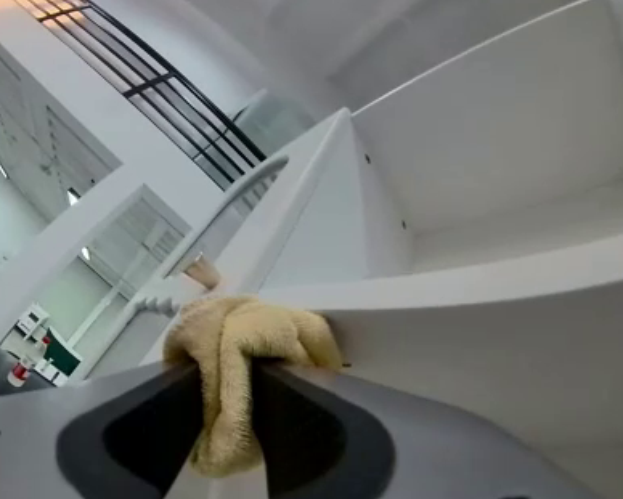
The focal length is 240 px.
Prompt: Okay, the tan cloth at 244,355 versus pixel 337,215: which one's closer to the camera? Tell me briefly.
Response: The tan cloth at 244,355, it seems.

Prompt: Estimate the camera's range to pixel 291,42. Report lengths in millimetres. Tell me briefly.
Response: Its depth is about 2482 mm.

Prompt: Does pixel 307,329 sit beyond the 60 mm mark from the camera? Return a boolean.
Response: True

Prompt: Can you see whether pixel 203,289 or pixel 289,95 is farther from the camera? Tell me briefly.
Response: Pixel 289,95 lies farther out.

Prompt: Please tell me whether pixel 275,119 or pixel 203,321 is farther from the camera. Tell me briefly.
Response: The farther one is pixel 275,119.

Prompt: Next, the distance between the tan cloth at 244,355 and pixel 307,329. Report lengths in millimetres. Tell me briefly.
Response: About 32 mm, straight-line.

